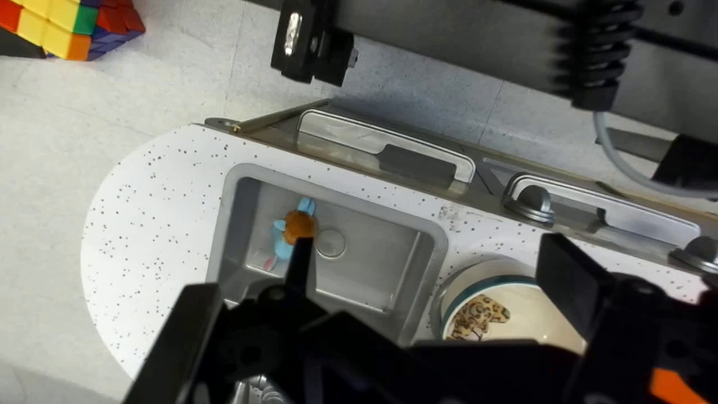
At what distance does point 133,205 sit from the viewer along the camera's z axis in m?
0.475

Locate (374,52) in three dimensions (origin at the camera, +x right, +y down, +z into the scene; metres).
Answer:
(0.036, -0.332, 0.912)

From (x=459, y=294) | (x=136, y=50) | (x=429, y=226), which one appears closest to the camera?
(x=459, y=294)

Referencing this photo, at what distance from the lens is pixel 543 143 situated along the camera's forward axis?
2.977 ft

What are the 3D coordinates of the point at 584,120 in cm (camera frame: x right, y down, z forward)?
(48.5, -17.5, 88.3)

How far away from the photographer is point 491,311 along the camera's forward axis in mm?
394

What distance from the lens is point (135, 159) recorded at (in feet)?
1.495

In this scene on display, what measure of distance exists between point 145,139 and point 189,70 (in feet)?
0.719

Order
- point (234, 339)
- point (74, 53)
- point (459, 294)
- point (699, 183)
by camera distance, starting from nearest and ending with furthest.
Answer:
point (234, 339)
point (699, 183)
point (459, 294)
point (74, 53)

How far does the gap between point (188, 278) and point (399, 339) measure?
26.2cm

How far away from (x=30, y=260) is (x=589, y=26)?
1.488 metres

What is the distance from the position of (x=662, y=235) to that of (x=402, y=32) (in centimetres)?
46.3

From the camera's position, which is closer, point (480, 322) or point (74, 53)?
point (480, 322)

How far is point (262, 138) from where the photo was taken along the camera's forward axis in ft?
1.479

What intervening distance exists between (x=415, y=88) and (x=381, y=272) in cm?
53.5

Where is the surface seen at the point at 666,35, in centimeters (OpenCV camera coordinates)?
(15.4, -8.3, 20.5)

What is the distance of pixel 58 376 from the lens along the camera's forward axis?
1332 mm

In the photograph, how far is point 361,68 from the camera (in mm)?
926

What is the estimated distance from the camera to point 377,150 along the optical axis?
1.753ft

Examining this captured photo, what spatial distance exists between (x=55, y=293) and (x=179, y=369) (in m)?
1.459

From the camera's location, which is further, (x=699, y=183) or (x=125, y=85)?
(x=125, y=85)

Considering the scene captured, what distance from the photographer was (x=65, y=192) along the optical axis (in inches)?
44.36
